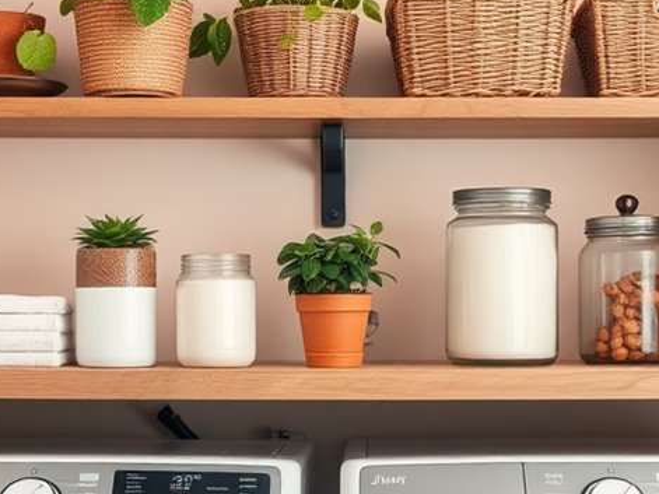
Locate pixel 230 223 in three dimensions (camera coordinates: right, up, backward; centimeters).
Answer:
(-16, 4, -197)

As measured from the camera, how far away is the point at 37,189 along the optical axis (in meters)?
1.98

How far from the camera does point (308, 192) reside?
1.97 m

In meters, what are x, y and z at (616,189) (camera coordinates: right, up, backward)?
(0.45, 0.09, -1.97)

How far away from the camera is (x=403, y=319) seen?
1969 mm

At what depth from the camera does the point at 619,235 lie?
1.75 meters

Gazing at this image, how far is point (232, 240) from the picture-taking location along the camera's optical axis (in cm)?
197

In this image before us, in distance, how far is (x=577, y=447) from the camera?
5.65 ft

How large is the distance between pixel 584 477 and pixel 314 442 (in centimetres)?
54

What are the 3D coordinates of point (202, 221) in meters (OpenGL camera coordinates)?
(-0.20, 0.04, -1.97)

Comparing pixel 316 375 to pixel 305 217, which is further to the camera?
pixel 305 217

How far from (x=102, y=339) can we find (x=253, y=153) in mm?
452

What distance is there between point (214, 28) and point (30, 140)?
363 millimetres

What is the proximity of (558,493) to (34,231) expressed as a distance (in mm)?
924

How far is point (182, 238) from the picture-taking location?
197cm

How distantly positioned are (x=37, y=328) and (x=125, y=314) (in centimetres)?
12

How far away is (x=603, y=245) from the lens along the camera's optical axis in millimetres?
1762

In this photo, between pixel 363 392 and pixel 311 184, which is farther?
pixel 311 184

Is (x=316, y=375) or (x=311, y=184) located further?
(x=311, y=184)

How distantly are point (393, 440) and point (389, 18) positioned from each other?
62 centimetres

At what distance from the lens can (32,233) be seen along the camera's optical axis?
1980 mm
